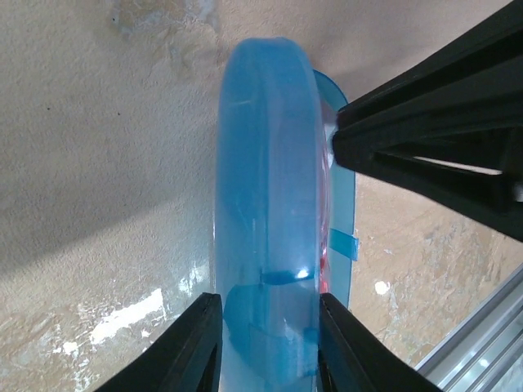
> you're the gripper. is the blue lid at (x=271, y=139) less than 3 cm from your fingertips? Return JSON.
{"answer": false}
